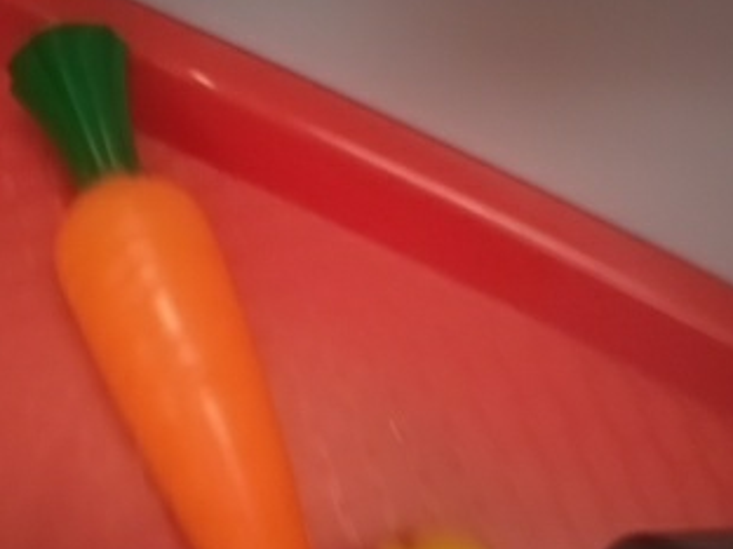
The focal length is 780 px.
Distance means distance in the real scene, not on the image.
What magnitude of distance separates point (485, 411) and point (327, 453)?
3.6 centimetres

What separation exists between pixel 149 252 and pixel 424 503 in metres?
0.08

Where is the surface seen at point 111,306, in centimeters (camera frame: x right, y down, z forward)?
(-4.9, 0.6, 14.7)

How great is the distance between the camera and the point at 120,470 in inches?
5.99

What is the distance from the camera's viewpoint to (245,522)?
14.2 cm

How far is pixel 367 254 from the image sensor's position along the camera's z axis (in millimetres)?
178

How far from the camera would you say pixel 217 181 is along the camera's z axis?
0.574 ft

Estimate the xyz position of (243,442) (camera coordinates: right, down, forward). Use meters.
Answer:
(-0.023, 0.032, 0.146)

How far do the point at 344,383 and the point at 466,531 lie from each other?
40mm

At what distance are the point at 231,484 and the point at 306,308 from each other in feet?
0.15

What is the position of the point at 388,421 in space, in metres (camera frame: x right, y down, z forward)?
(0.005, 0.031, 0.166)

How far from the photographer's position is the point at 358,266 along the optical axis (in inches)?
6.94

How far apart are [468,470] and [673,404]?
0.168ft

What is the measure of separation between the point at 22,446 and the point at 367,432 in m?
0.07

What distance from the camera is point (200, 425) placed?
0.472 feet

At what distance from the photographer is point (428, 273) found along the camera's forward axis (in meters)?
0.18

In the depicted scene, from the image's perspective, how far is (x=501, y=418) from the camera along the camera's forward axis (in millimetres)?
171

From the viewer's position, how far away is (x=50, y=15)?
0.572 feet
